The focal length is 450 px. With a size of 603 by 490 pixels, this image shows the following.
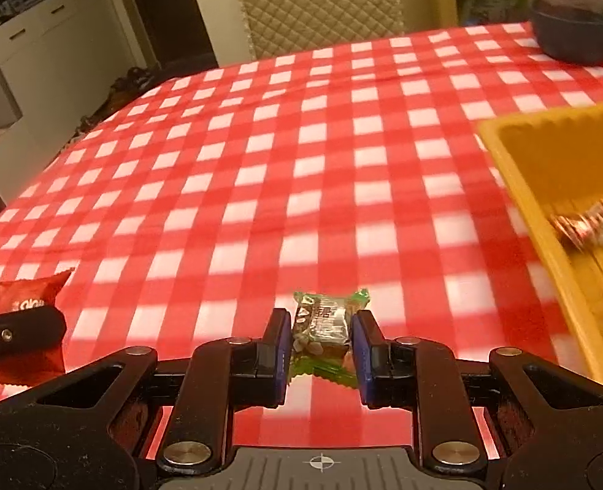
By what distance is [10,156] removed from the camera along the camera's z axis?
1.924 meters

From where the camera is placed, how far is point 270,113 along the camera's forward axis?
49.2 centimetres

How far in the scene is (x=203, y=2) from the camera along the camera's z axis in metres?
1.326

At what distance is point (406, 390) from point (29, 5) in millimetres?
2945

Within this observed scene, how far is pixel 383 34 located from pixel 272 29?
29.2 centimetres

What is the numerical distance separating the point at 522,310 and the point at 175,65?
129.37 inches

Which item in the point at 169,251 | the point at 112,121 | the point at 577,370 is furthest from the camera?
the point at 112,121

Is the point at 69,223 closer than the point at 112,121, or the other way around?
the point at 69,223

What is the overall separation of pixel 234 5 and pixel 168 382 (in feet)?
4.825

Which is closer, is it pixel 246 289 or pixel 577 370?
pixel 577 370

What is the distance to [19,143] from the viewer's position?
197.7 centimetres

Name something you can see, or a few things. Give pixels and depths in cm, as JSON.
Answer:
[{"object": "small green-wrapped candy", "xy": [326, 324], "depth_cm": 13.4}, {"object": "red-and-white checked cloth", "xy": [261, 167], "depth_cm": 42.5}, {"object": "yellow plastic bin", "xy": [567, 167], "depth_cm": 27.7}]

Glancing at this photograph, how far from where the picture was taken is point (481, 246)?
28.8 cm

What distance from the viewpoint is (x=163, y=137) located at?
0.522 meters

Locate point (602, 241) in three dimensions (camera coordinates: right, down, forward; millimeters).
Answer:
(194, 1, 251)

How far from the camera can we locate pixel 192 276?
0.336 meters

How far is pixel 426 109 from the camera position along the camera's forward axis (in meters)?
0.428

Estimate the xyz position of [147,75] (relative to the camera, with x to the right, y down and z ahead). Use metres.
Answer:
(-1.085, -1.160, 2.917)
